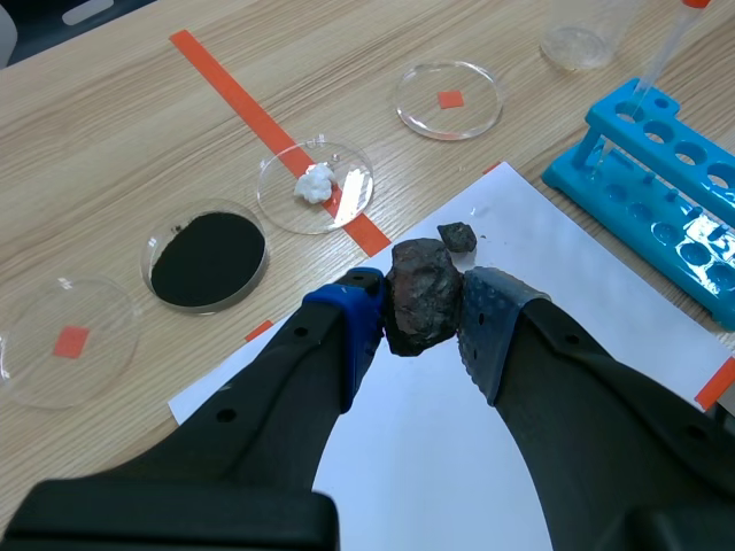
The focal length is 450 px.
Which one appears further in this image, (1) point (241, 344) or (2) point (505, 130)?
(2) point (505, 130)

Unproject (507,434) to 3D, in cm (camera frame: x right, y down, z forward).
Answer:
(7.9, 8.8, 26.2)

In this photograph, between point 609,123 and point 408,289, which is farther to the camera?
point 609,123

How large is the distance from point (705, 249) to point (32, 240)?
1.553 ft

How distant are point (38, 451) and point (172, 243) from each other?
151 mm

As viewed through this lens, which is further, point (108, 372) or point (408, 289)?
point (108, 372)

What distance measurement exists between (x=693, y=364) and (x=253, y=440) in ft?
0.99

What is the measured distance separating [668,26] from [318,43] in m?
0.33

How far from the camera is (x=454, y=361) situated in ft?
0.93

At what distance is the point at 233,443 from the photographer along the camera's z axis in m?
0.07

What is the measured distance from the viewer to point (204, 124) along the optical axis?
0.38 m

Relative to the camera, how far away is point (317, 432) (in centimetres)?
10.6

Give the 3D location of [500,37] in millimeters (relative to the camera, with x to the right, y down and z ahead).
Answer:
(122, -234, 423)

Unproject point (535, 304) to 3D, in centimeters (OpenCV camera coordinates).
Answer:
(4.1, 0.5, 11.3)

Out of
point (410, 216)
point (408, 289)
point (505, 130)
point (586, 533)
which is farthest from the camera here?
point (505, 130)

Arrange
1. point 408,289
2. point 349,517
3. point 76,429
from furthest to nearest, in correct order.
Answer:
point 76,429
point 349,517
point 408,289

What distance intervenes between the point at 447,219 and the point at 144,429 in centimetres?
24.2

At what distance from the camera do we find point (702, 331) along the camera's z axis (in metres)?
0.29

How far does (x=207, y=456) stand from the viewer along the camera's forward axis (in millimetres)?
68

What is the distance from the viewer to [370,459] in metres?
0.26

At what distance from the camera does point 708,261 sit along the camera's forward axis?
29.3 centimetres

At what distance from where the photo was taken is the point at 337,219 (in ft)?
1.09

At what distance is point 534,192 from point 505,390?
25.1 cm
